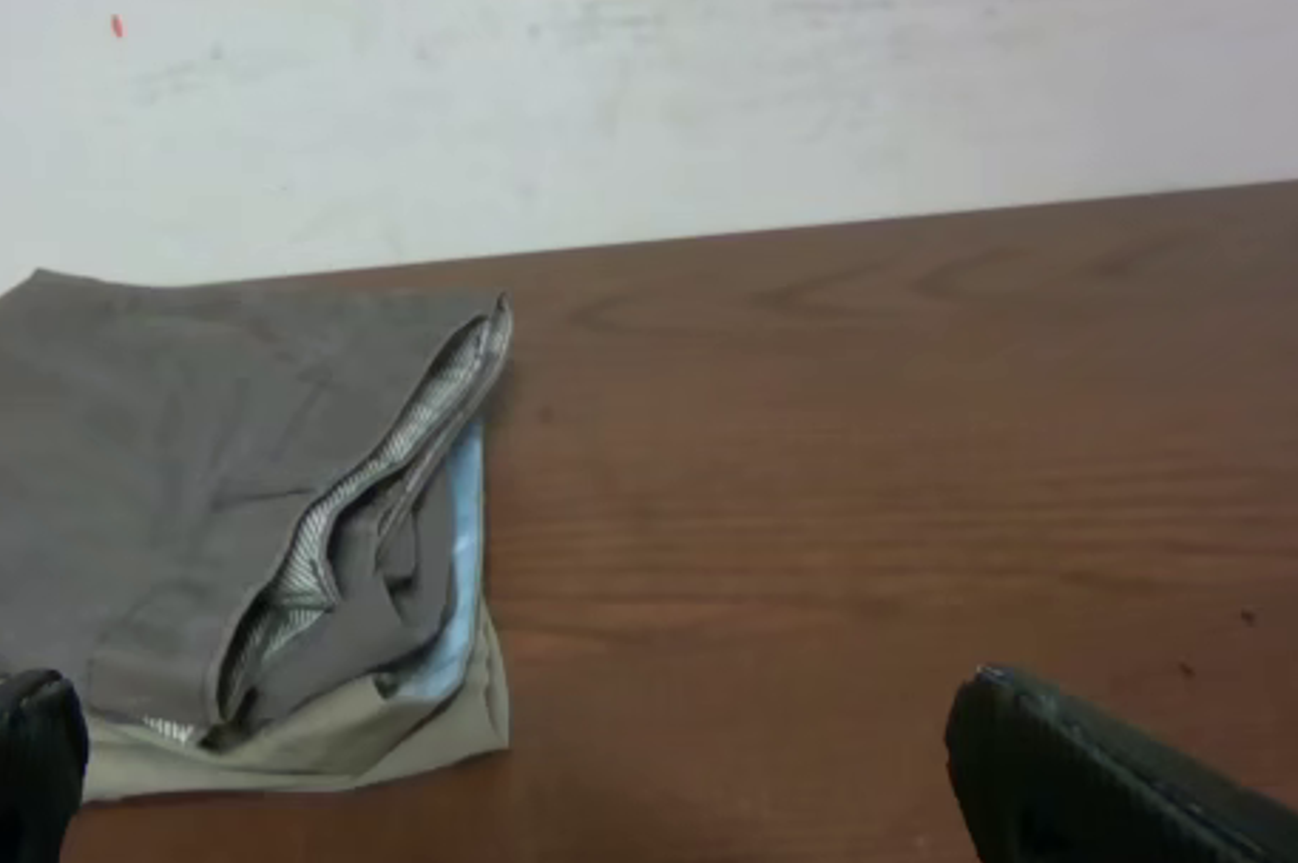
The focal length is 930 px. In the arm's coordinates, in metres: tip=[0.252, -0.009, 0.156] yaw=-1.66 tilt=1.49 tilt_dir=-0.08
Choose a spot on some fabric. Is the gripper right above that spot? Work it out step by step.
Fabric: pixel (44, 520)
Where the gripper would land: below the image
Offset right in the image ≈ -0.158 m
Offset up in the image ≈ 0.165 m
Image right, in the arm's axes = (cos(yaw), sin(yaw)) = (cos(-1.66), sin(-1.66)) = (-0.089, -0.996)
Image up, in the arm's axes = (-sin(yaw), cos(yaw)) = (0.996, -0.089)
Move = offset right * image right + offset up * image up = -0.158 * (-0.089, -0.996) + 0.165 * (0.996, -0.089) = (0.178, 0.143) m
Goal = tip + move = (0.252, -0.009) + (0.178, 0.143) = (0.430, 0.134) m
Distance to move = sqrt(0.178^2 + 0.143^2) = 0.228 m
Lined up (within 0.02 m)? 0.228 >= 0.02, so no
